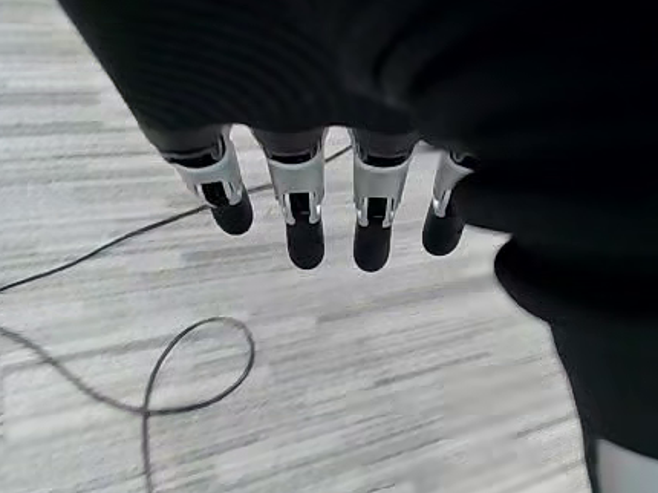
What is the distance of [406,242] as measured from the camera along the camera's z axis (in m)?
0.822

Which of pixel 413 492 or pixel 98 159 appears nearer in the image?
pixel 413 492

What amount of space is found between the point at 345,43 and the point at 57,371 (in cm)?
63.9

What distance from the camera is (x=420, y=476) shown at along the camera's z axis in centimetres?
59.0

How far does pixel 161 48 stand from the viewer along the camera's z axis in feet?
0.226

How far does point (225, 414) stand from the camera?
58.8 centimetres

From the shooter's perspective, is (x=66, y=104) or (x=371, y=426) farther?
(x=66, y=104)

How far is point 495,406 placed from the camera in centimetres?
67.5

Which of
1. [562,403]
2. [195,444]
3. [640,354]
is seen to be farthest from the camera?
[562,403]

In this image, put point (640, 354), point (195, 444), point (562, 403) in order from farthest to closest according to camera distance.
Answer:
point (562, 403) → point (195, 444) → point (640, 354)

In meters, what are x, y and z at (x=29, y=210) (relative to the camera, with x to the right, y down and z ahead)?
(-0.417, -0.046, 0.702)

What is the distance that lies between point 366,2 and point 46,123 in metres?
0.873

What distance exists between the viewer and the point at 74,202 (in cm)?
72.3

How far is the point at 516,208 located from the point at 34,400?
2.118ft

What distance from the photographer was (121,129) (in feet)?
2.695

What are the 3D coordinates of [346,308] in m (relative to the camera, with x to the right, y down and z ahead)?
(0.027, 0.096, 0.719)

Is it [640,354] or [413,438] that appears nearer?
[640,354]

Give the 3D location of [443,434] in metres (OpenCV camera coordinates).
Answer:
(0.162, 0.267, 0.632)

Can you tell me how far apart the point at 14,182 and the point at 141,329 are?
0.295m

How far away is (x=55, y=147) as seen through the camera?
0.772 meters

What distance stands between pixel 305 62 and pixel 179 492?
1.897ft

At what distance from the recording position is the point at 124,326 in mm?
629

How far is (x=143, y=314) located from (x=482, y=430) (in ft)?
1.661
